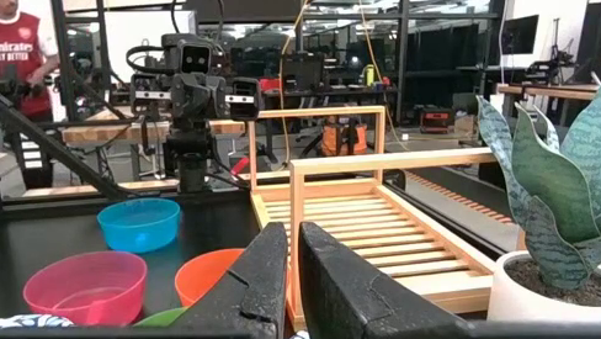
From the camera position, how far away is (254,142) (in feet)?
2.307

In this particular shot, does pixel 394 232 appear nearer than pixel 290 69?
Yes

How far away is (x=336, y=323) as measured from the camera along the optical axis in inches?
2.87

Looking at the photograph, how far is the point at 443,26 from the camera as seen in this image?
4.982 m

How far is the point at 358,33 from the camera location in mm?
4825

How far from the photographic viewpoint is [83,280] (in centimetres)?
42.4

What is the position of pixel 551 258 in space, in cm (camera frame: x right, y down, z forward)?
(20.1, 7.2, 34.2)

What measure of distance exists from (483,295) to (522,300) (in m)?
0.074

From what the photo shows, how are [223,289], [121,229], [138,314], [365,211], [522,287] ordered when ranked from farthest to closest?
1. [365,211]
2. [121,229]
3. [138,314]
4. [522,287]
5. [223,289]

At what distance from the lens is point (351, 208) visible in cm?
66.7

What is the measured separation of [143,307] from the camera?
0.413 metres

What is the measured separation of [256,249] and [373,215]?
22.47 inches

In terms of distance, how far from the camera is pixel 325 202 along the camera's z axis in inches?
27.60

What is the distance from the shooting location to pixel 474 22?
496.0 centimetres

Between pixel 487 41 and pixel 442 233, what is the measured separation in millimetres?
5117

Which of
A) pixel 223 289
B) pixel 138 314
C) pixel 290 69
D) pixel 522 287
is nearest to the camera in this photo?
pixel 223 289

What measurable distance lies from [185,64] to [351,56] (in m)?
4.539

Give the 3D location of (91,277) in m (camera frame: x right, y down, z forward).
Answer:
(-0.234, 0.122, 0.428)

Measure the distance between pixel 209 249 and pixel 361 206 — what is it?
0.266m

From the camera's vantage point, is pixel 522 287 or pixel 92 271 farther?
pixel 92 271

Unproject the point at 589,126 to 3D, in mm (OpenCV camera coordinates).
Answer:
(240, -36, 359)

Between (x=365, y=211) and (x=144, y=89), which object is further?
(x=365, y=211)

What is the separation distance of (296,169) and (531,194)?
187mm
